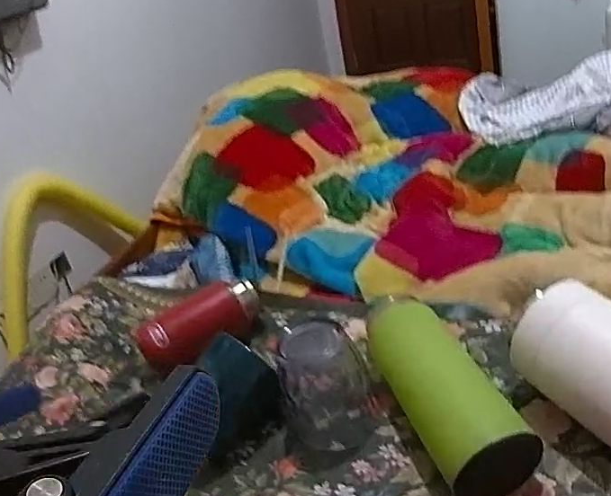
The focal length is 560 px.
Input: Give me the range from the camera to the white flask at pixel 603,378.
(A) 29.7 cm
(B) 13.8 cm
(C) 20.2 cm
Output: A
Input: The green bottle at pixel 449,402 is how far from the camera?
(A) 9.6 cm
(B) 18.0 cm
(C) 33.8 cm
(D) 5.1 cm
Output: C
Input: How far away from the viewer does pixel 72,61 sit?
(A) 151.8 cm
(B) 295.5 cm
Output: A
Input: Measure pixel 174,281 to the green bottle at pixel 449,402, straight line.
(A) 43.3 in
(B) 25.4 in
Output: B
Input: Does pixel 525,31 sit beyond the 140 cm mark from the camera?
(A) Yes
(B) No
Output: A
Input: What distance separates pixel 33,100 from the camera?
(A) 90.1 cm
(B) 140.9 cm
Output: B
